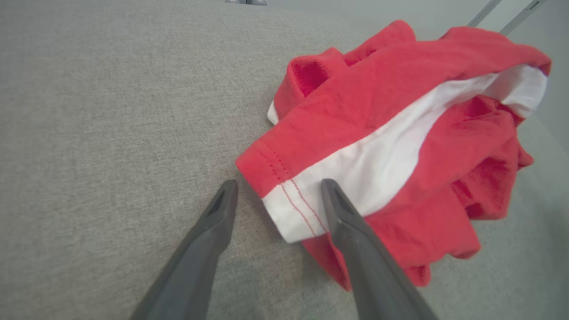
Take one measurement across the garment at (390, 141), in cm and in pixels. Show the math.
Real size ≈ 17.3 cm
Edge pixels: (282, 82), (507, 205)
Size in pixels = sqrt((507 - 282)^2 + (205 - 82)^2) = 256 px
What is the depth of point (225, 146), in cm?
14.2
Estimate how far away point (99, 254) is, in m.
0.094
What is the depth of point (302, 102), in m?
0.125
